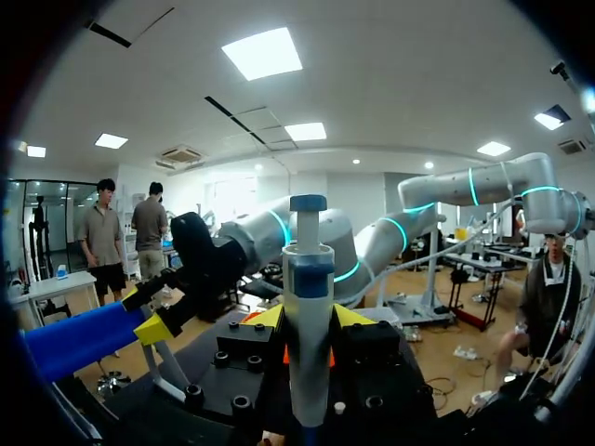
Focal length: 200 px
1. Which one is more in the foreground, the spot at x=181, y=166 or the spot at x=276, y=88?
The spot at x=276, y=88.
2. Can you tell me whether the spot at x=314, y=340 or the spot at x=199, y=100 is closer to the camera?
The spot at x=314, y=340.
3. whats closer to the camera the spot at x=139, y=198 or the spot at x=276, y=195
The spot at x=139, y=198.
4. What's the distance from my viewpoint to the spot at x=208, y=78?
About 1.36 m.
